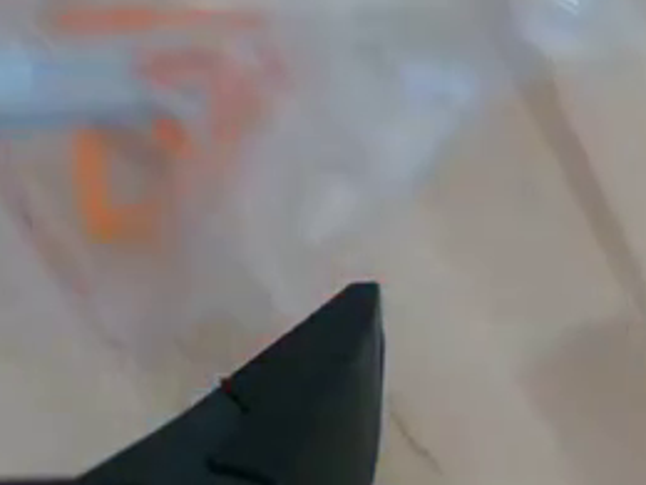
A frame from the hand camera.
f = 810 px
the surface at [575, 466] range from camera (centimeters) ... 22.3
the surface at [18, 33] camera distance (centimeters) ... 23.0
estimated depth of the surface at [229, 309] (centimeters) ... 22.3
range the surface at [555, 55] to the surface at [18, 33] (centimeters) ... 15.4
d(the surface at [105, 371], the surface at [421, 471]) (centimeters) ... 8.5
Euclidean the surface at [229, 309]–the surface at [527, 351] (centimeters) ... 8.3
